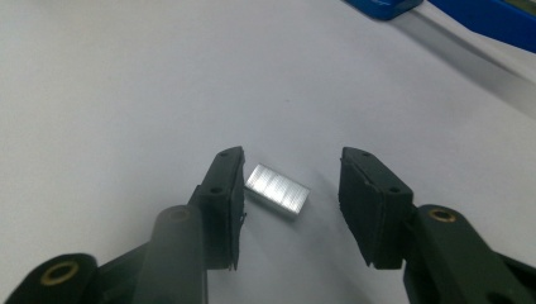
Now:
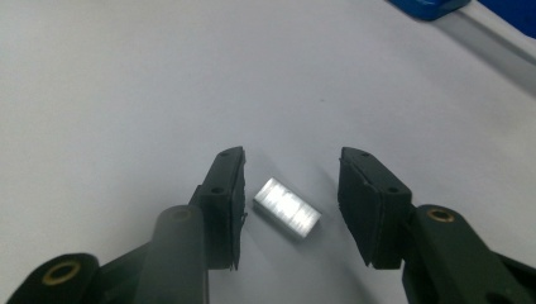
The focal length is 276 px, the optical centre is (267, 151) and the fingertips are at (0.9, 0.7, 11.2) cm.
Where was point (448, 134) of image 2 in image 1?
[409, 127]
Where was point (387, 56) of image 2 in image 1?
[349, 55]
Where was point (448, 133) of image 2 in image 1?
[409, 126]
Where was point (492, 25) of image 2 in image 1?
[443, 23]
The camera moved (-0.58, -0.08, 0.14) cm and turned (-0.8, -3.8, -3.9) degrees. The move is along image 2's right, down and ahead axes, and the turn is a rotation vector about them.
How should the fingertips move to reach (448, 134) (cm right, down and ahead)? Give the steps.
Same point in image 1: (409, 127)
Lens distortion: small, but the parallax is too slight for a reliable depth
Depth ≈ 12.8 cm
Right of the camera = (x − centre x) × depth ÷ focal length = (448 − 267) × 12.8 ÷ 276 = 8.4 cm
Down from the camera = (y − centre y) × depth ÷ focal length = (134 − 151) × 12.8 ÷ 276 = -0.8 cm
Offset = (right, down, depth) − fingertips = (8.4, -0.8, 12.8) − (0.9, 0.7, 11.2) = (7.5, -1.5, 1.6) cm
Is that point where the fingertips would close? no
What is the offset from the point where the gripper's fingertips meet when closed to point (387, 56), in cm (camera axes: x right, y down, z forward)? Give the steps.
Same point in image 1: (349, 55)
Lens distortion: small, but the parallax is too slight for a reliable depth
Depth ≈ 15.3 cm
Right of the camera = (x − centre x) × depth ÷ focal length = (387 − 267) × 15.3 ÷ 276 = 6.7 cm
Down from the camera = (y − centre y) × depth ÷ focal length = (56 − 151) × 15.3 ÷ 276 = -5.3 cm
Offset = (right, down, depth) − fingertips = (6.7, -5.3, 15.3) − (0.9, 0.7, 11.2) = (5.8, -6.0, 4.1) cm
Is that point where the fingertips would close? no
